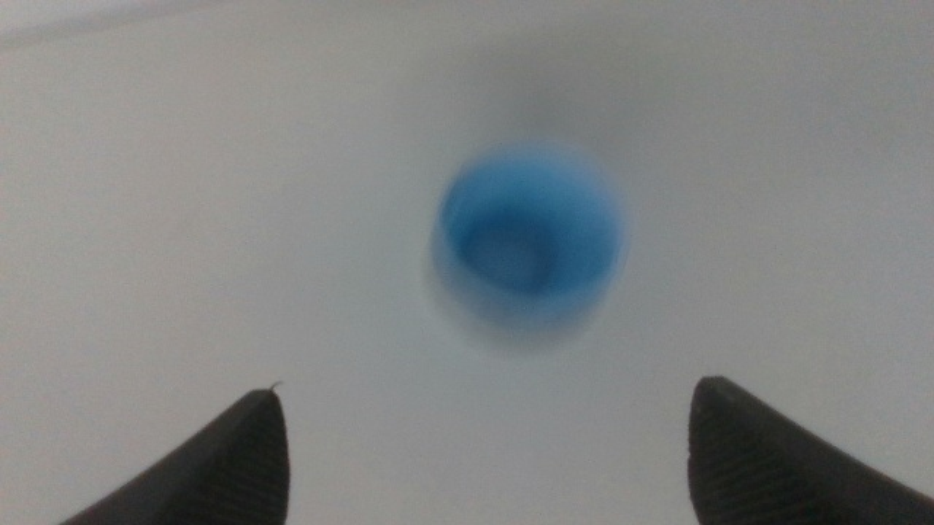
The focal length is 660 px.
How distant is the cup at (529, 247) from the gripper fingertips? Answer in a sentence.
The Euclidean distance from the gripper fingertips to the cup at (529, 247) is 8.4 in.
